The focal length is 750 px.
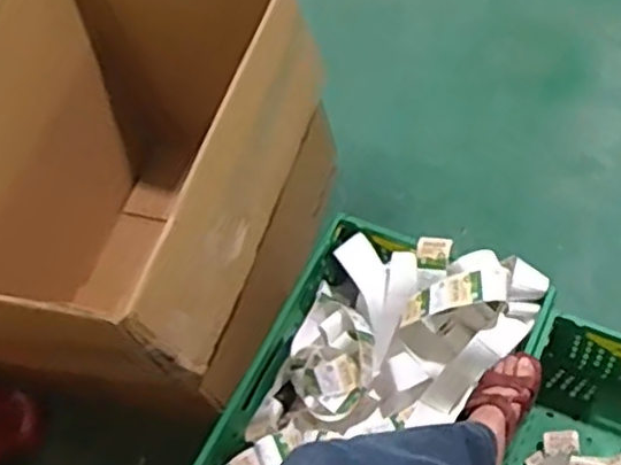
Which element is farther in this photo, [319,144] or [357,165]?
[357,165]

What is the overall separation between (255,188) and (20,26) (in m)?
0.42

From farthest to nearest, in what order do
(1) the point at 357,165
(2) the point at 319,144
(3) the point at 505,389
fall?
1. (1) the point at 357,165
2. (2) the point at 319,144
3. (3) the point at 505,389

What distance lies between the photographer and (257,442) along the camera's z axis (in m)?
1.16

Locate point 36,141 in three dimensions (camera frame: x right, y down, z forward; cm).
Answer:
(-42.0, -14.0, 132.9)

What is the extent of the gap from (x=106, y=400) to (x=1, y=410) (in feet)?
0.55

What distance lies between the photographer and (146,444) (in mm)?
1375

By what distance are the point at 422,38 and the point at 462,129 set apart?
0.24 meters

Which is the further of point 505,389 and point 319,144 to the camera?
point 319,144

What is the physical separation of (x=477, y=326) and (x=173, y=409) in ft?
1.84

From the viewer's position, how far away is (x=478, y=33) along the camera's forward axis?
1.66 metres

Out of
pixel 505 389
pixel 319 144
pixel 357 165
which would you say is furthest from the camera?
pixel 357 165

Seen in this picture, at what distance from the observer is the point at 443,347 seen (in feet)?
3.90

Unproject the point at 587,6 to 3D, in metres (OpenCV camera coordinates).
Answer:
(0.636, -0.521, 1.659)

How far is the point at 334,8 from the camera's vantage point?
1.71 meters

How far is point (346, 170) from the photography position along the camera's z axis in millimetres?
1582

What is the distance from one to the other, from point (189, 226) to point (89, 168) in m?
0.37

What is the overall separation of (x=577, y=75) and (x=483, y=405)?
2.896 feet

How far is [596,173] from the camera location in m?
1.46

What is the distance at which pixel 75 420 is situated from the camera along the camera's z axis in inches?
55.71

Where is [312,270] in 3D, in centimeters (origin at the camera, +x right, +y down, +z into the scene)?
(1.1, 6.4, 125.5)

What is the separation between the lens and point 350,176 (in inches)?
61.75
